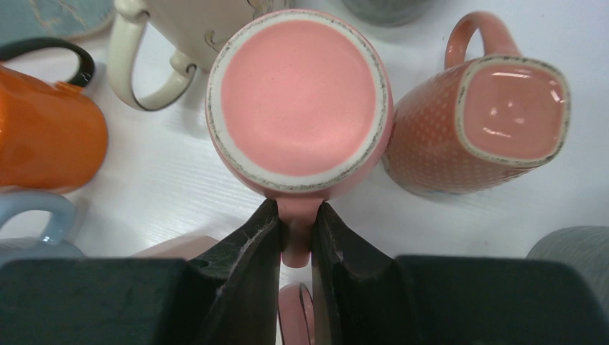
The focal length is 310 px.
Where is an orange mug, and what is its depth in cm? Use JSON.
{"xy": [54, 129], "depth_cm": 20.6}
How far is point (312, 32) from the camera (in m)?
0.09
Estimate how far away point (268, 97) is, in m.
0.09
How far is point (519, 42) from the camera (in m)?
0.24
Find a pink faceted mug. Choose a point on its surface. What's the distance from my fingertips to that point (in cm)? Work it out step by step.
Where the fingertips would meet: at (296, 209), depth: about 14.9 cm
Pink faceted mug: at (299, 103), depth: about 9.3 cm
Forward = object depth - fingertip depth = 9.3 - 14.9 = -5.6 cm
Right of the fingertips: about 0.2 cm
Down from the fingertips: about -3.8 cm
Straight-line distance = sqrt(forward^2 + right^2 + down^2) = sqrt((-5.6)^2 + 0.2^2 + (-3.8)^2) = 6.8 cm
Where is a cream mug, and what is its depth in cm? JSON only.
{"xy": [197, 23], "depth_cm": 17.3}
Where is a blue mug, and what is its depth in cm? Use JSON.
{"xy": [45, 247], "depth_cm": 22.5}
